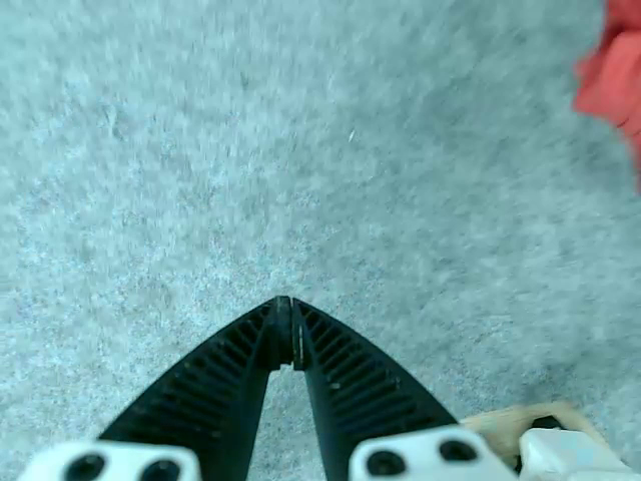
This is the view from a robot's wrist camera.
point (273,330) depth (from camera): 0.120 m
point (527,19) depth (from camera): 0.262 m
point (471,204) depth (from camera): 0.277 m
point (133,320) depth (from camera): 0.270 m
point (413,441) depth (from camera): 0.076 m
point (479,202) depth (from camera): 0.277 m
